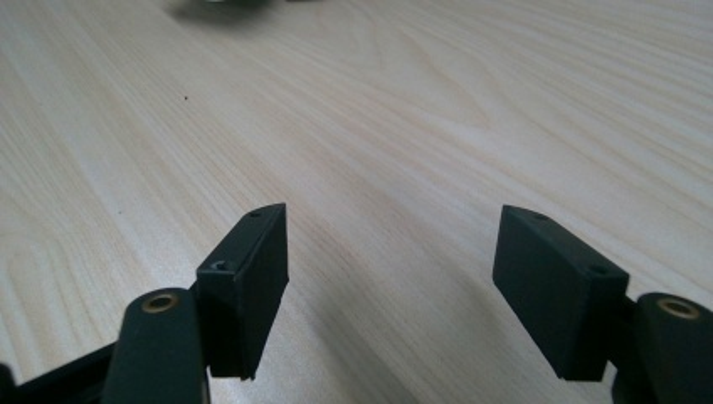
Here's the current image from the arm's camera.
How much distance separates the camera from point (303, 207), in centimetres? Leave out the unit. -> 13.6
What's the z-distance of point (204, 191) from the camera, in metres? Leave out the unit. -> 0.145
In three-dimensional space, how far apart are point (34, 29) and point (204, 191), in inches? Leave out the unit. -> 6.9
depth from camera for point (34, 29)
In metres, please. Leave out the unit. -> 0.214
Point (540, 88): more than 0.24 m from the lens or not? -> nope
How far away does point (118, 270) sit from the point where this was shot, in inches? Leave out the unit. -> 5.2
